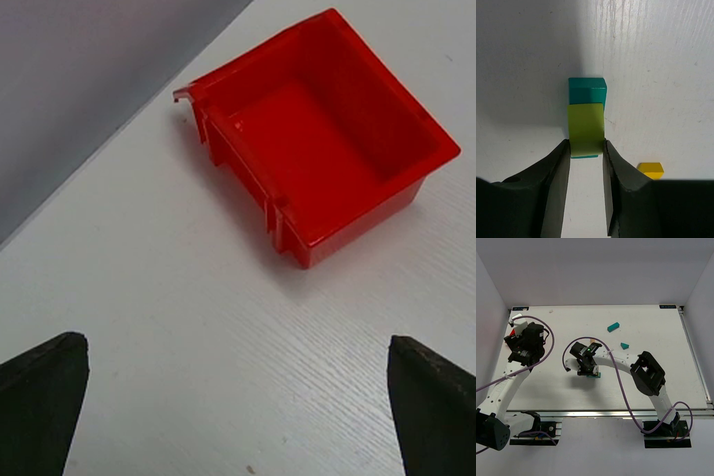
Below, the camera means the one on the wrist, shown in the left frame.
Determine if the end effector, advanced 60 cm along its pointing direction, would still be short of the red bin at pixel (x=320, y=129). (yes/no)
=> No
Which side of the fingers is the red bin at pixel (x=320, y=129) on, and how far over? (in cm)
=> 5.7 cm right to line up with the red bin at pixel (x=320, y=129).
